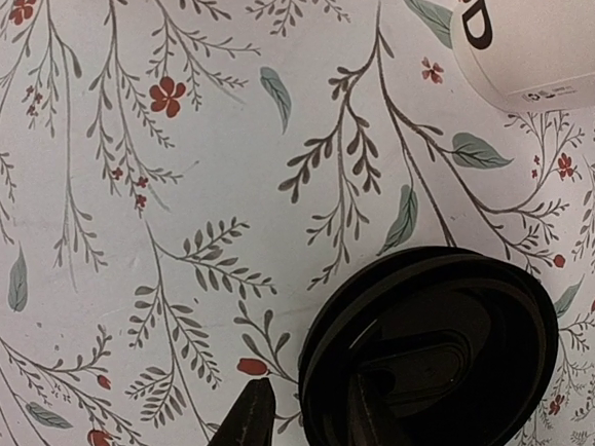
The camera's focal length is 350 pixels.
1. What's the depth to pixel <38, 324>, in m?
Approximately 0.109 m.
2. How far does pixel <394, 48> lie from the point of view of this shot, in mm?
Approximately 122 mm.
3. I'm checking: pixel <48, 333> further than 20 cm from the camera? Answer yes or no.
No.
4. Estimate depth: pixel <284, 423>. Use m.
Approximately 0.125 m.
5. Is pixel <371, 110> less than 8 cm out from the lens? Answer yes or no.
No.
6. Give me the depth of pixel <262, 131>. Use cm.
Approximately 11.7 cm.
